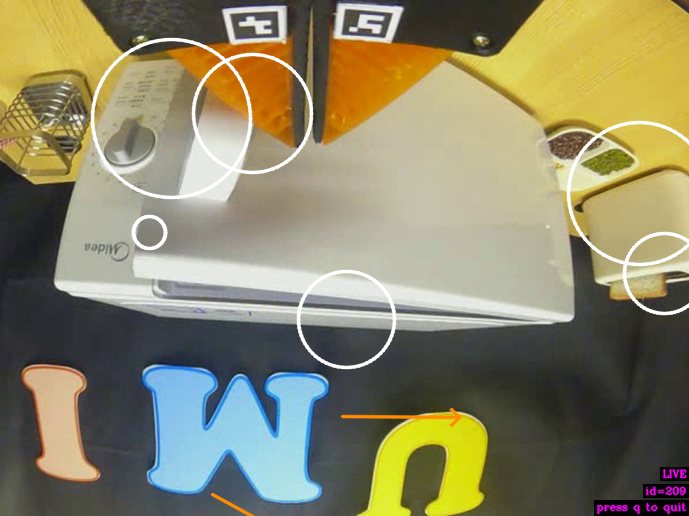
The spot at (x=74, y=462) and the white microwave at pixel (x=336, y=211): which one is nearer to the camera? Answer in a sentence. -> The white microwave at pixel (x=336, y=211) is nearer.
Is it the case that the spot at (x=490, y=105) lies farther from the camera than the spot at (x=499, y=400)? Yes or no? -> no
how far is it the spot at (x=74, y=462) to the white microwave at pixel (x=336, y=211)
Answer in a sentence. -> They're about 810 mm apart.
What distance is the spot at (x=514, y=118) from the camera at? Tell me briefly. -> Roughly 285 mm from the viewpoint.
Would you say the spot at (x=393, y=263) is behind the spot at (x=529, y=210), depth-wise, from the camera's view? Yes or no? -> no
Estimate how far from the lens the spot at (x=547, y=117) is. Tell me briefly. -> Roughly 350 mm.
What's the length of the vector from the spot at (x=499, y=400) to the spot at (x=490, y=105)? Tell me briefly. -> Estimated: 677 mm.
